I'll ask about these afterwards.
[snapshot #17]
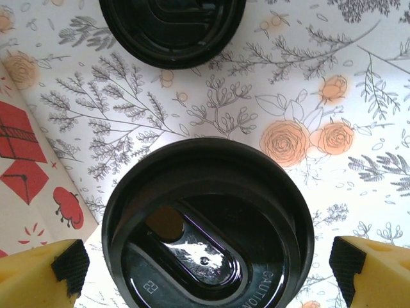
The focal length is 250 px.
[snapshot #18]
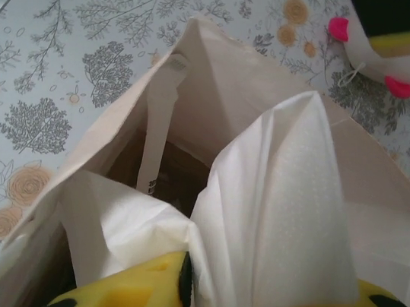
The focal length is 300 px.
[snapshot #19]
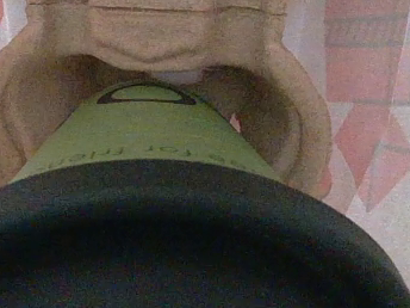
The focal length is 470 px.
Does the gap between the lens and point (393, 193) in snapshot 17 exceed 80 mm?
Yes.
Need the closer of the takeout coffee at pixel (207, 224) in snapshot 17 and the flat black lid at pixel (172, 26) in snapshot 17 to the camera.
takeout coffee
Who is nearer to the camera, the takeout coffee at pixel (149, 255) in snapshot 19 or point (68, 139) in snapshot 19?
takeout coffee at pixel (149, 255) in snapshot 19
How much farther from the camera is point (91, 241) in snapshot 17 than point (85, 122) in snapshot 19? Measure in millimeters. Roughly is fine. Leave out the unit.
133
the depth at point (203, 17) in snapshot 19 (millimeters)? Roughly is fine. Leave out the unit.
113
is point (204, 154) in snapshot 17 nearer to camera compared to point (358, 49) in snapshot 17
Yes.
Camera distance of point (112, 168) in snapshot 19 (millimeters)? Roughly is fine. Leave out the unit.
59
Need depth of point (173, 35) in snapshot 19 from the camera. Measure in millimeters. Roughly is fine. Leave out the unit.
114
